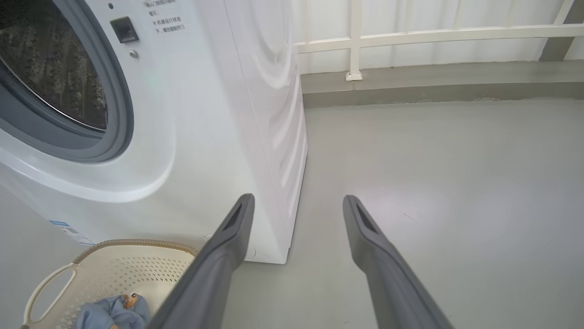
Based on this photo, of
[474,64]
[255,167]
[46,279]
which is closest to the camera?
[255,167]

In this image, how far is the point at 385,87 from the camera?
2.932ft

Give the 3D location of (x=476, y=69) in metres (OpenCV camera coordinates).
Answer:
(0.774, -0.395, 0.915)

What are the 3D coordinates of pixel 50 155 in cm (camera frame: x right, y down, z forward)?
(-42.3, -1.4, 37.0)

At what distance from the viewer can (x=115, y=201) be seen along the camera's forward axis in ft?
1.283

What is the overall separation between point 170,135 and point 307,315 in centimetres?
37.6

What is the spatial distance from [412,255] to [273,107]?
0.399 meters

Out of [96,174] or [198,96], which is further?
[96,174]

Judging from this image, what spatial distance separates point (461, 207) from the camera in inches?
20.33

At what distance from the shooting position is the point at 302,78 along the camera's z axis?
1.064 meters

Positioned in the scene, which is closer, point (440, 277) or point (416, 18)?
point (440, 277)

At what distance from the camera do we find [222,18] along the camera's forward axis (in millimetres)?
207

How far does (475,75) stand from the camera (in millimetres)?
873

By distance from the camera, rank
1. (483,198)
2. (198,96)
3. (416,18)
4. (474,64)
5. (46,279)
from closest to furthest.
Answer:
(198,96) → (46,279) → (483,198) → (416,18) → (474,64)

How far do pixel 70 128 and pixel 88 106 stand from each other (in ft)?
0.317

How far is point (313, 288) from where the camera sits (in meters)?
0.432

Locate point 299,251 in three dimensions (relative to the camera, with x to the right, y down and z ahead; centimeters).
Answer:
(1.7, 19.4, 49.6)

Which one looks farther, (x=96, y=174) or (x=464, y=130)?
(x=464, y=130)

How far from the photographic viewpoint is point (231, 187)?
12.50 inches

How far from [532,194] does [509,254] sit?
0.202 meters

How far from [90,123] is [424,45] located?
1184mm

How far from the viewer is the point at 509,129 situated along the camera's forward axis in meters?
0.704

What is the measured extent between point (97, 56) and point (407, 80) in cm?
99.1
